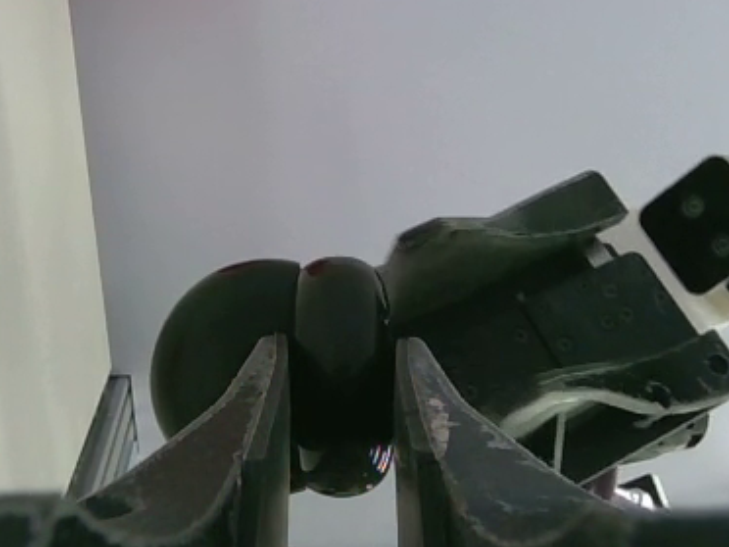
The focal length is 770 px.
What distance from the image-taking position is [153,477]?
0.081 meters

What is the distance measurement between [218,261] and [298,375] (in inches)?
26.69

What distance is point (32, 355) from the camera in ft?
1.578

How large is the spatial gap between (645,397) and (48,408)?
16.29 inches

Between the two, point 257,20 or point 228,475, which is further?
point 257,20

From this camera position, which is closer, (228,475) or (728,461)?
(228,475)

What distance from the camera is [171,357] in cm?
16.5

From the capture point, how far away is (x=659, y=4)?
0.763 meters

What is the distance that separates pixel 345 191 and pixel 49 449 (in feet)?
1.258

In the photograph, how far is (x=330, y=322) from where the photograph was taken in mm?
144

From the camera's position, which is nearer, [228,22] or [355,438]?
[355,438]

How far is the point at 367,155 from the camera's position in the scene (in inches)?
30.19

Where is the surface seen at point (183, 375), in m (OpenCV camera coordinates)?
(-0.039, 0.022, 0.163)

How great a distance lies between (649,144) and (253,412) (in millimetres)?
795

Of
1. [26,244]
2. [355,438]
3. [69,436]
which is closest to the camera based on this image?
[355,438]

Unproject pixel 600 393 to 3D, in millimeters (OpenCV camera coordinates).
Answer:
(66, 34, 217)

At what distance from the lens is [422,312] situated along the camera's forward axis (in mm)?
217

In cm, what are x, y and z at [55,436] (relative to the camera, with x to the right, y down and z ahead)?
(-21.3, 11.2, 52.6)

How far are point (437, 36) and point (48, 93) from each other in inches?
14.57

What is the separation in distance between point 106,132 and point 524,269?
58.7cm

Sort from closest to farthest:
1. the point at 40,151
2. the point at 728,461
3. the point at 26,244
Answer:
the point at 26,244 < the point at 40,151 < the point at 728,461

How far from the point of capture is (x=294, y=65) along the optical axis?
725 mm

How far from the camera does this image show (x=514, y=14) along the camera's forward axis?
74.2cm
